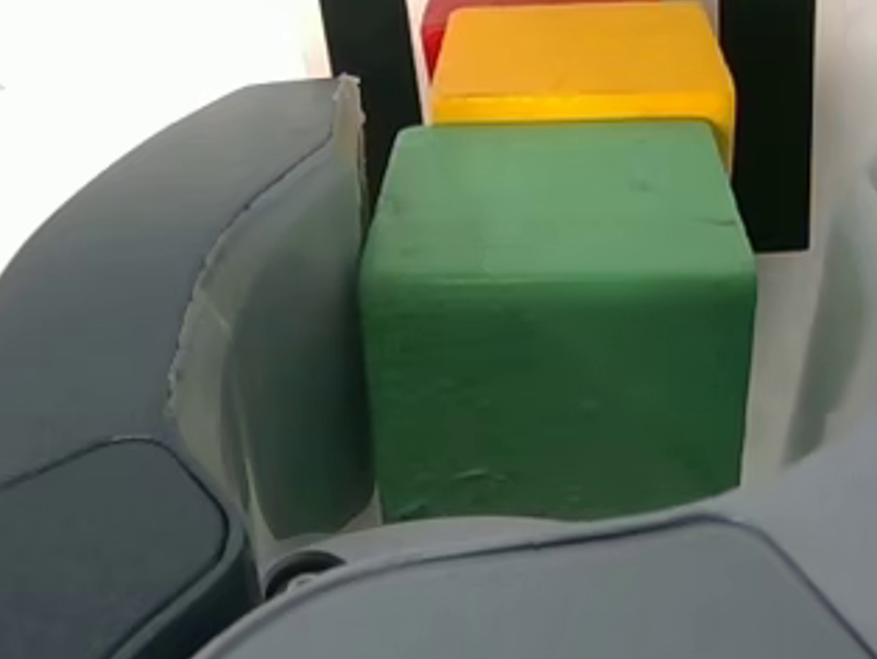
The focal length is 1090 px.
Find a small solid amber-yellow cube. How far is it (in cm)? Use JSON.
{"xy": [585, 62], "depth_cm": 15.3}
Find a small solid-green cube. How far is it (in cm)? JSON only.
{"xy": [559, 316], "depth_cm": 11.2}
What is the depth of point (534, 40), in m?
0.162
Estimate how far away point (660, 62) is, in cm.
15.0
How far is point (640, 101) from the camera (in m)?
0.143
